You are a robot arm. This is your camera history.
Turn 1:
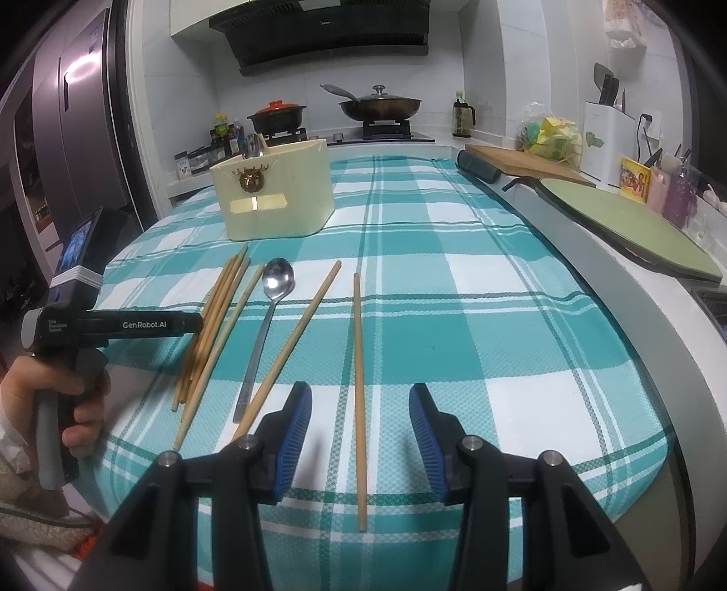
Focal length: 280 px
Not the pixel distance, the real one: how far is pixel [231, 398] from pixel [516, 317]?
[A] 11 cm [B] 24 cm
[B] 24 cm
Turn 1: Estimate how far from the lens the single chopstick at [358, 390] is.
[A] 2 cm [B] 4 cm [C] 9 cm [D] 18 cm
[D] 18 cm
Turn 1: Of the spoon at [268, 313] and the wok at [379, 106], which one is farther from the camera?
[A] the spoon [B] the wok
[B] the wok
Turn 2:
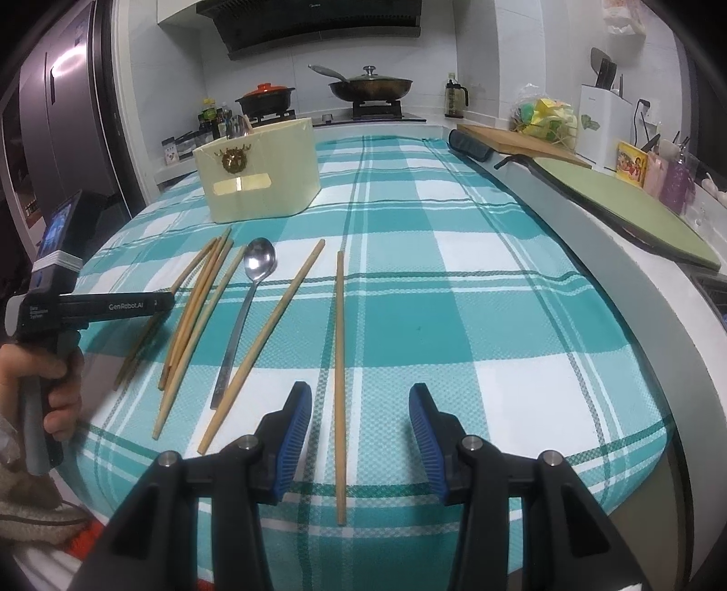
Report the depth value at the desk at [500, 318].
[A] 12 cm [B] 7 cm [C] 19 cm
[C] 19 cm
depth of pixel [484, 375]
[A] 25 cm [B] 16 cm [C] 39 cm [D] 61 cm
[B] 16 cm
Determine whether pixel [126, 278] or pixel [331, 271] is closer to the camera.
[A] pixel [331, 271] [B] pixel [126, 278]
[A] pixel [331, 271]
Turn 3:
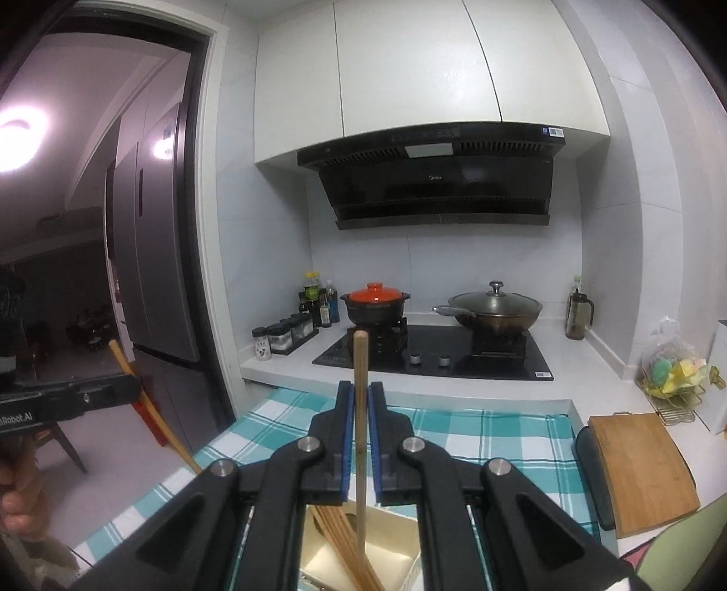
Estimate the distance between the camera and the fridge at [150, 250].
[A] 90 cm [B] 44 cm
[A] 90 cm
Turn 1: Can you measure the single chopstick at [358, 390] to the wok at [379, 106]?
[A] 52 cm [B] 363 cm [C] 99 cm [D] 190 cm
[C] 99 cm
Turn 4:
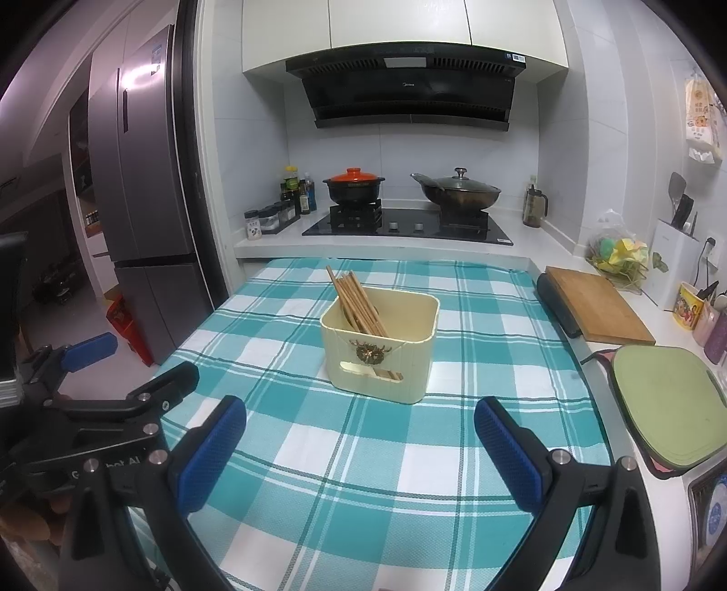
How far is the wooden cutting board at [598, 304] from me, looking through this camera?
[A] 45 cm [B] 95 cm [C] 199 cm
[A] 45 cm
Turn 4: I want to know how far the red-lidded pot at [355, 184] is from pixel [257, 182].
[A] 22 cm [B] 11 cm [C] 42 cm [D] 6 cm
[C] 42 cm
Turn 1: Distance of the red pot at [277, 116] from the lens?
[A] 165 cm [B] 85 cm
[B] 85 cm
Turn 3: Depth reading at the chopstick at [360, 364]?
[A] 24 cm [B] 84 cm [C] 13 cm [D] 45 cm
[C] 13 cm
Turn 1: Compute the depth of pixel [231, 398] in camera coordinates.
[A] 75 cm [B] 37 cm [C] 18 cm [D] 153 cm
[C] 18 cm
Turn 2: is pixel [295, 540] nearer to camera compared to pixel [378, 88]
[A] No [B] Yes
[B] Yes
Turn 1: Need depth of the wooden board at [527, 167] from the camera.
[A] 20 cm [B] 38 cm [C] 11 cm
[B] 38 cm
